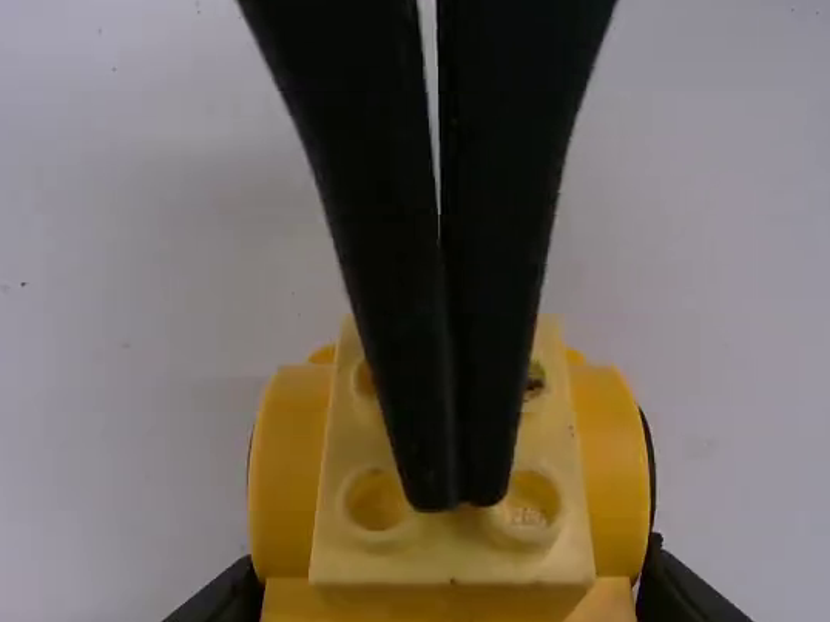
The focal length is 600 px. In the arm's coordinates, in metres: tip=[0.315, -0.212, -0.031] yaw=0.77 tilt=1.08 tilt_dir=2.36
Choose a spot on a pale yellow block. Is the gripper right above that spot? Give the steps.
Pale yellow block: at (448, 544)
Where the gripper would land: (454, 587)
Error right in the picture ≈ 0.000 m
Error up in the picture ≈ -0.003 m
Picture right, in the arm's axes = (cos(yaw), sin(yaw)) = (cos(0.77), sin(0.77)) = (0.718, 0.696)
Picture up, in the arm's axes = (-sin(yaw), cos(yaw)) = (-0.696, 0.718)
Move = error right × picture right + error up × picture up = 0.000 × (0.718, 0.696) + (-0.003) × (-0.696, 0.718) = (0.002, -0.002) m
New position = tip + move = (0.315, -0.212) + (0.002, -0.002) = (0.317, -0.214) m
Distance to move = √(0.002² + (-0.002)²) = 0.003 m
Lined up (within 0.02 m)? 0.003 < 0.02, so yes
